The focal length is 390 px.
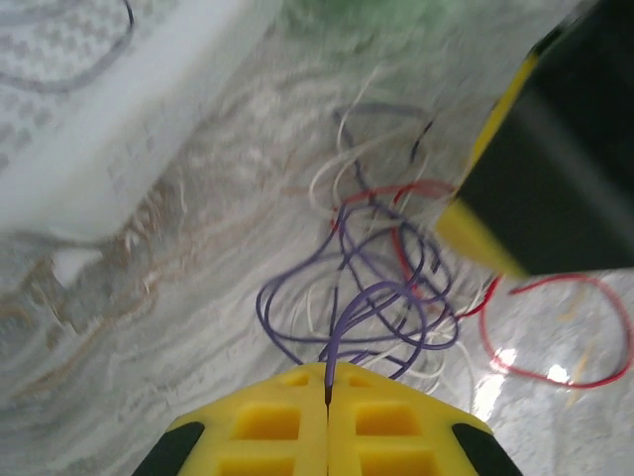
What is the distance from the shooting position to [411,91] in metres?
0.248

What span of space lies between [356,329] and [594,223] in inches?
4.31

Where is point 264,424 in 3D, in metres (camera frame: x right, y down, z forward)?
(-0.011, 0.035, 0.072)

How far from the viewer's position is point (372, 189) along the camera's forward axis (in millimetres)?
216

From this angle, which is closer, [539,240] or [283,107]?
[539,240]

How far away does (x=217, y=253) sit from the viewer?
191 mm

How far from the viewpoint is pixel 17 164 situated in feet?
0.276

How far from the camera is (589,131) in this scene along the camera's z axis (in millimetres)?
98

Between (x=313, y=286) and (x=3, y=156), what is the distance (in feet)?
0.541

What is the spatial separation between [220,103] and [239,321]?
128 mm

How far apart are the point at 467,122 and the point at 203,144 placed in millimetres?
161

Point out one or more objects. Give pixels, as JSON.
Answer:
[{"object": "cables", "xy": [381, 287]}, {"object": "purple wire", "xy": [342, 327]}]

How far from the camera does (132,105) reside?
0.095m

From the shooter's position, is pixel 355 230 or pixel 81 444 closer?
pixel 81 444

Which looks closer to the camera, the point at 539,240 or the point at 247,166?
the point at 539,240

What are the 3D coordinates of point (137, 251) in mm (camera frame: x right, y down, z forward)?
(-89, 6, 186)

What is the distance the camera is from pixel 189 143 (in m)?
0.214

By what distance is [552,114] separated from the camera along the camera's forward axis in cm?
10.0
